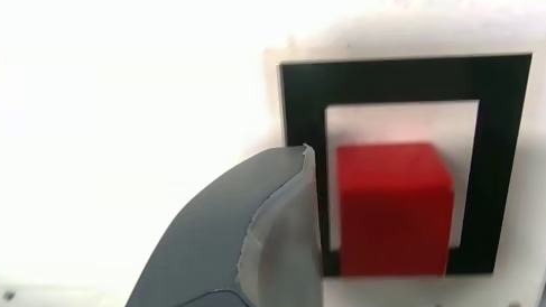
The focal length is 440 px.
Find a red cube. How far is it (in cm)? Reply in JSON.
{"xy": [394, 208], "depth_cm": 15.7}
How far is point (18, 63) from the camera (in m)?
0.175
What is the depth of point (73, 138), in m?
0.189
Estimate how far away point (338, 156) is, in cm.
17.9
